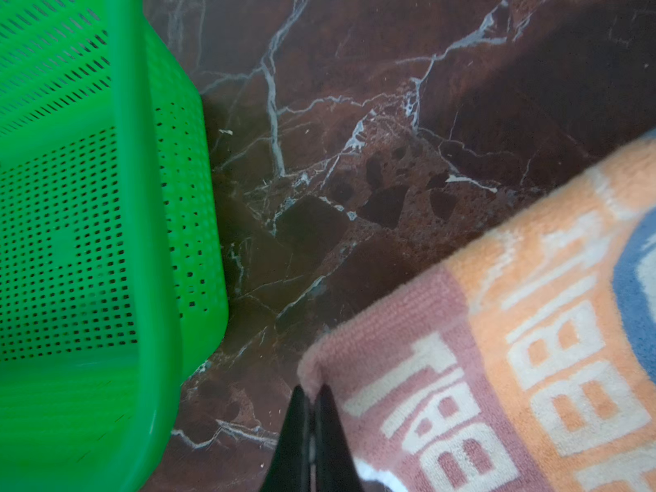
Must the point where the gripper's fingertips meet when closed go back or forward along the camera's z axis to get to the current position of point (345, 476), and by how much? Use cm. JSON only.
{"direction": "back", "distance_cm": 3.5}

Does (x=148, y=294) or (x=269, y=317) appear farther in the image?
(x=269, y=317)

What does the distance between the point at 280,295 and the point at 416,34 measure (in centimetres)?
17.8

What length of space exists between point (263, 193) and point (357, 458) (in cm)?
15.5

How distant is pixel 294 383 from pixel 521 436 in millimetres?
124

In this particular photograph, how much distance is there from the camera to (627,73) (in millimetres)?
148

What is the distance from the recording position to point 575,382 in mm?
135

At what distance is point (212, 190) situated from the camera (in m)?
0.19

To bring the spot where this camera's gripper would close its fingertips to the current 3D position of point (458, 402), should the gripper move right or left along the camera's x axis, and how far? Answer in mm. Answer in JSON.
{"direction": "right", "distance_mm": 68}

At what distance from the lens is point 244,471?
7.42 inches

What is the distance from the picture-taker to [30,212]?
0.24 m

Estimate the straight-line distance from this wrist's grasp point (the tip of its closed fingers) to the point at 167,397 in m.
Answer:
0.05

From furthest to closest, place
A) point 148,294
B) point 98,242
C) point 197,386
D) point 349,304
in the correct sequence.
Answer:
1. point 98,242
2. point 197,386
3. point 349,304
4. point 148,294

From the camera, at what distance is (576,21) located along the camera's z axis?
154mm

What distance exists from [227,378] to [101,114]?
0.736 ft

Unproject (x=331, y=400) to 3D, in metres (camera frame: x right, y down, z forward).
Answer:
(0.001, 0.044, 0.085)

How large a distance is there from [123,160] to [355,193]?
12.2 centimetres

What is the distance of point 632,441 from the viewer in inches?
5.19

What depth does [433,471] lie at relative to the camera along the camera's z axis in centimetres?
14.2

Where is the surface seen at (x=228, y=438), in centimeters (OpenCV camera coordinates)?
(-7.1, 12.7, 19.2)

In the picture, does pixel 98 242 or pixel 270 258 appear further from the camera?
pixel 98 242

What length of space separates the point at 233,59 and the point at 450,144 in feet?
0.54

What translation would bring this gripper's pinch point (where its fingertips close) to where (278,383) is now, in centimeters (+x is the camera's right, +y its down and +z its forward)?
(-2.9, 3.6, 9.1)

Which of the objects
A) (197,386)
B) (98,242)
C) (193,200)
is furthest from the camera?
(98,242)

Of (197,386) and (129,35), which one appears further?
(197,386)

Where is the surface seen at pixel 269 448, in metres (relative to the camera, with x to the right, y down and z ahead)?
(-0.040, 0.127, 0.185)

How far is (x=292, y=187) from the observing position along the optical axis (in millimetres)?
188
